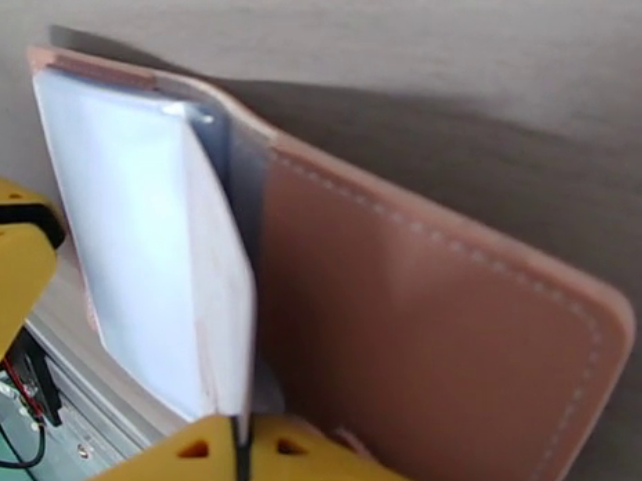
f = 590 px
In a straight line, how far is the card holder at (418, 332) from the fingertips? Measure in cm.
3.4
